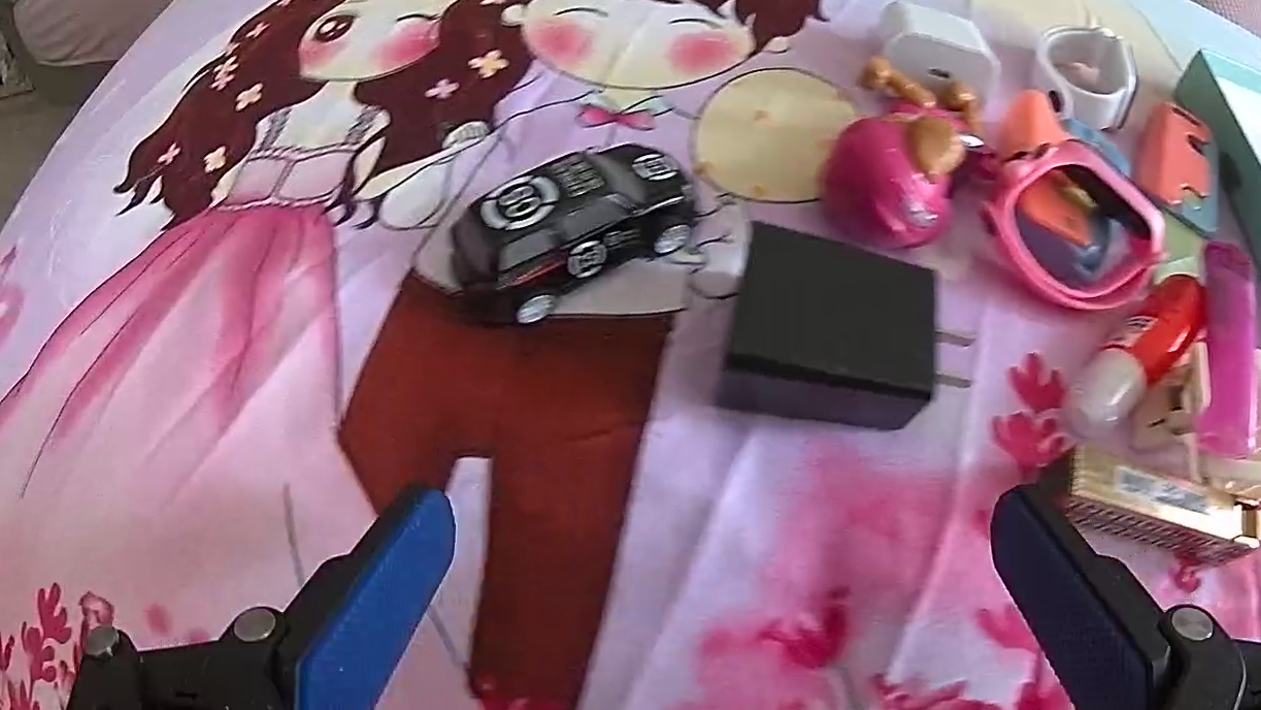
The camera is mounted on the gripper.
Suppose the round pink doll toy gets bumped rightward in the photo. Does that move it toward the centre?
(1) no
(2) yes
1
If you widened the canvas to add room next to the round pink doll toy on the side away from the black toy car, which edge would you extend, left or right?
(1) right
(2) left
1
